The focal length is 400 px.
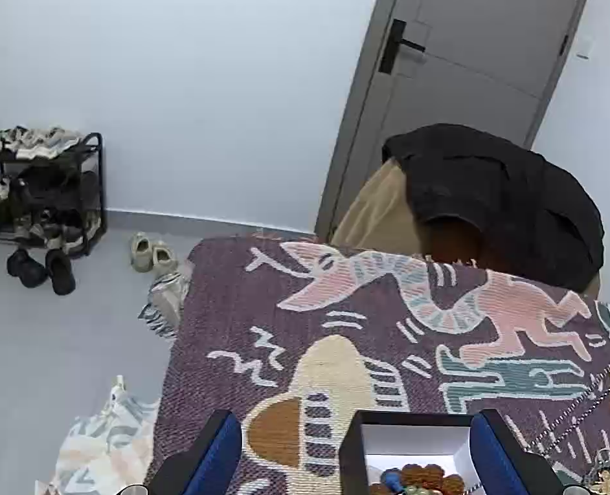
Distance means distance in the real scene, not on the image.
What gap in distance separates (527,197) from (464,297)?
13.15 inches

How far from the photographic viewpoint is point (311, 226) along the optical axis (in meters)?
1.889

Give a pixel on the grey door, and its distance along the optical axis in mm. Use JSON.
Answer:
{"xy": [480, 54], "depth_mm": 1437}

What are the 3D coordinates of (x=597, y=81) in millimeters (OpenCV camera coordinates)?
(1133, -736, 1197)

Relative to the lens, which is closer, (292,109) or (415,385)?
(415,385)

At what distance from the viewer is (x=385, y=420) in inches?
9.93

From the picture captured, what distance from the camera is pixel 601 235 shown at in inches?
26.46

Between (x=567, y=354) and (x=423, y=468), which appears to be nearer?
(x=423, y=468)

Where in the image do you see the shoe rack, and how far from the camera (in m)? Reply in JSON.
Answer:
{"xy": [37, 195], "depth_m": 1.436}

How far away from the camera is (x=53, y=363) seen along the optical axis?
110.0 centimetres

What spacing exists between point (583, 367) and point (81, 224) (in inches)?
69.69

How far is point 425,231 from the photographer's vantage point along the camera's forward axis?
25.66 inches

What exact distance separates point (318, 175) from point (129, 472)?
150.8 centimetres

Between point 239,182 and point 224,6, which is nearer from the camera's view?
point 224,6

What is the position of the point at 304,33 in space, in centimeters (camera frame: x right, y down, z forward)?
(-2.4, -84.7, 141.6)

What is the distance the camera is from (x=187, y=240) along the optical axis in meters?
1.818

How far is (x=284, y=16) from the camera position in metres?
1.373

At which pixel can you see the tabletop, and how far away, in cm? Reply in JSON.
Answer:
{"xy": [234, 312], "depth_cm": 38.7}

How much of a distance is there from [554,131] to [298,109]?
1.117 m

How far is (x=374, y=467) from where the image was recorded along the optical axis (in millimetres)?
262
